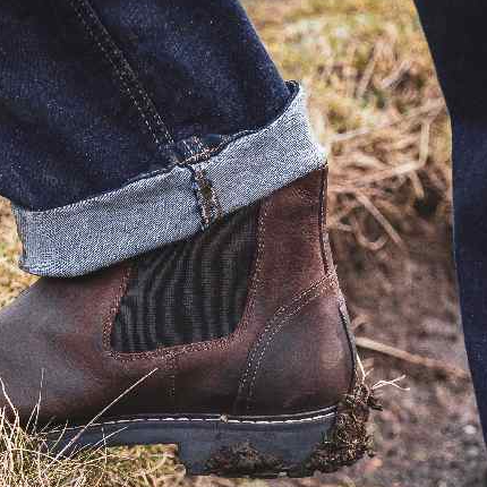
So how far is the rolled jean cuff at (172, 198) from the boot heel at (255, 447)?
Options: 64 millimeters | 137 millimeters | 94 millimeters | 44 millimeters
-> 137 millimeters
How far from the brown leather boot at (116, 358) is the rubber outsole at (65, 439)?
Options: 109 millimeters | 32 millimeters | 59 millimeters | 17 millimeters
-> 59 millimeters
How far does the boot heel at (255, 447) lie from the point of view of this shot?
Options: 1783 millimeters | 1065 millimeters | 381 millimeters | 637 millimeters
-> 1065 millimeters
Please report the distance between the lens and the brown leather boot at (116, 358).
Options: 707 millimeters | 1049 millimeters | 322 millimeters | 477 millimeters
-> 1049 millimeters
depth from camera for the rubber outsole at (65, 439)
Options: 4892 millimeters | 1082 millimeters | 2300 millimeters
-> 1082 millimeters
